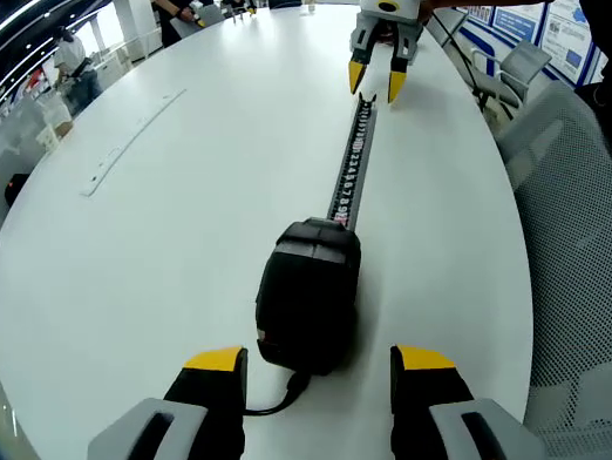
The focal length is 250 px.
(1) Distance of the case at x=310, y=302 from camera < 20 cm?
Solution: Yep
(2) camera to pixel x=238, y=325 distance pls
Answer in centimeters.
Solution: 18 cm
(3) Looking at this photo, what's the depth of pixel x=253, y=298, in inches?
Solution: 7 in
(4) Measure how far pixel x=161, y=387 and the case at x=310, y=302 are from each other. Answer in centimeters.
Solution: 16 cm
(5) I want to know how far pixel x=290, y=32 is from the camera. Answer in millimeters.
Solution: 646 mm
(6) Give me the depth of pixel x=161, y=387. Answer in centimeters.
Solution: 15 cm
